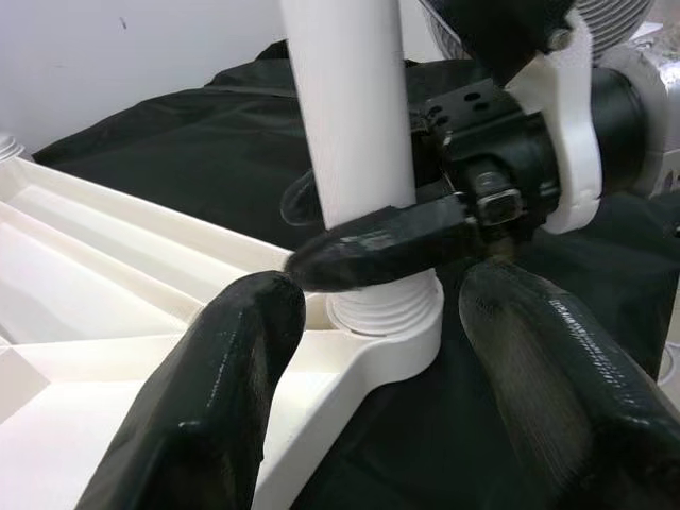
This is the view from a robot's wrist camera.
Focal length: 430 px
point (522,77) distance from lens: 13.8 centimetres
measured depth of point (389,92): 14.9 centimetres
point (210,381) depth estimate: 6.0 centimetres
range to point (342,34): 13.7 centimetres
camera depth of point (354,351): 20.4 centimetres
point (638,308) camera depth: 23.2 centimetres
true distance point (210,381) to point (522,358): 5.0 centimetres
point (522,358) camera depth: 7.2 centimetres
